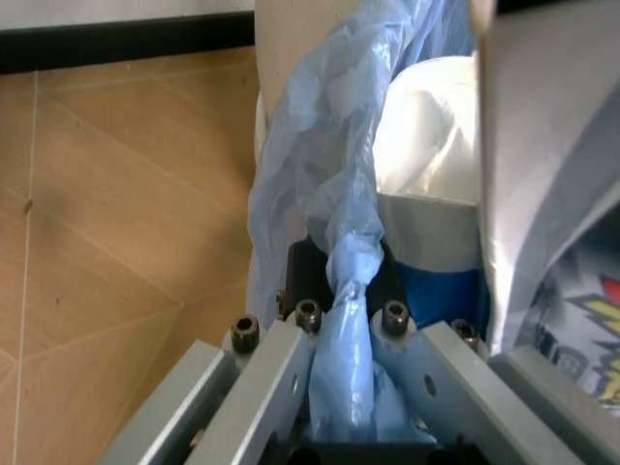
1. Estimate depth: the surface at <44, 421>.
38.0 cm.
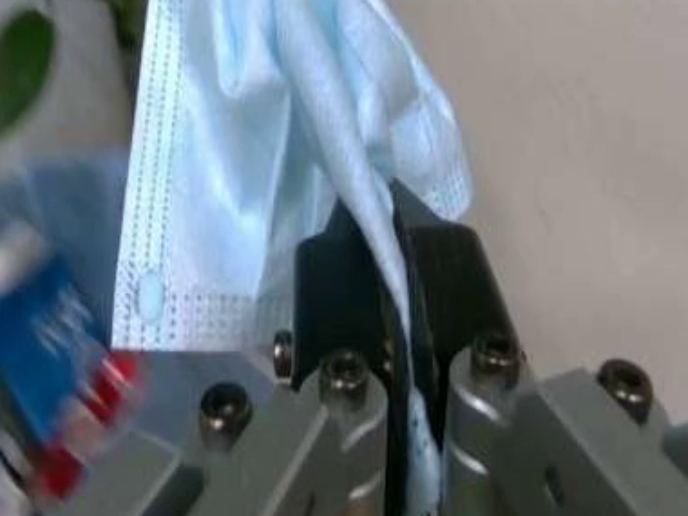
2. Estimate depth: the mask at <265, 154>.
14.6 cm.
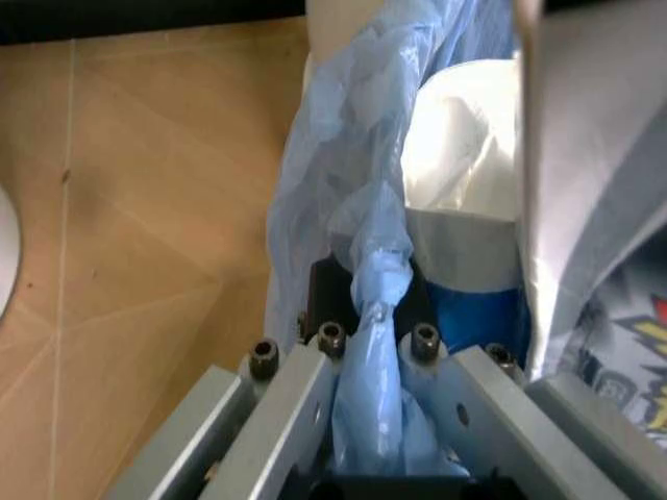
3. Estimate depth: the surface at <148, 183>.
51.8 cm.
